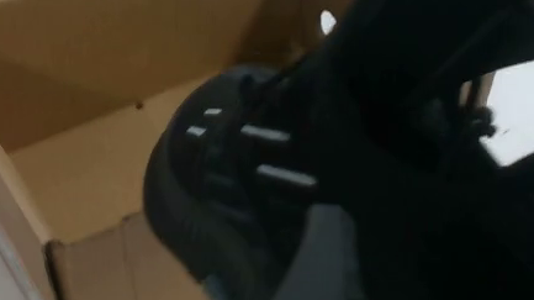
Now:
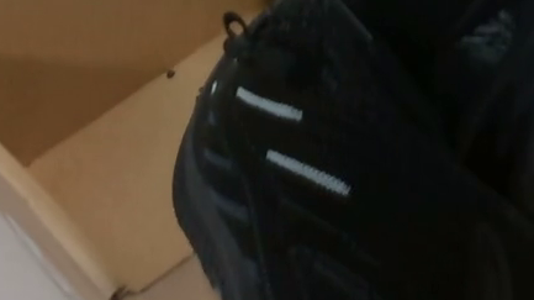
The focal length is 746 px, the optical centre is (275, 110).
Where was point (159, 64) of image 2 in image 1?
[132, 95]
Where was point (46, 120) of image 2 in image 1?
[23, 121]
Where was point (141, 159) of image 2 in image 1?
[97, 169]
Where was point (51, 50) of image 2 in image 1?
[41, 62]
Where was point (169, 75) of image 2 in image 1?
[138, 107]
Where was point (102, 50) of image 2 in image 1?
[85, 71]
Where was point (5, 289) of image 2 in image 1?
out of view
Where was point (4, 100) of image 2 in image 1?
out of view
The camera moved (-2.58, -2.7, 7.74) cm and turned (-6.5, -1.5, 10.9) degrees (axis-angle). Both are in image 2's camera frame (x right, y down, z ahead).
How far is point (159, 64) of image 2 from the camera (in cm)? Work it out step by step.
Same point in image 1: (132, 95)
Lens distortion: small
Corrected for the turn = (132, 95) rotated by (6.5, 1.5, -10.9) degrees = (143, 36)
Parallax in y = 36 − 64 = -28 px
Pixels from centre = 36 − 110 = -74 px
Depth = (focal length × move down − pixels from centre × move ahead) ÷ parallax = (746 × (-2.7) − (-74) × 7.74) ÷ (-28) = (-2014.2 − (-572.76)) ÷ (-28) = -1441.44 ÷ (-28) = 51.5 cm
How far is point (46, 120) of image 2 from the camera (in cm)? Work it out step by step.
Same point in image 1: (23, 121)
Lens distortion: small
Corrected for the turn = (23, 121) rotated by (6.5, 1.5, -10.9) degrees = (43, 82)
Parallax in y = 82 − 120 = -38 px
Pixels from centre = 82 − 110 = -28 px
Depth = (focal length × move down − pixels from centre × move ahead) ÷ parallax = (746 × (-2.7) − (-28) × 7.74) ÷ (-38) = (-2014.2 − (-216.72)) ÷ (-38) = -1797.48 ÷ (-38) = 47.3 cm
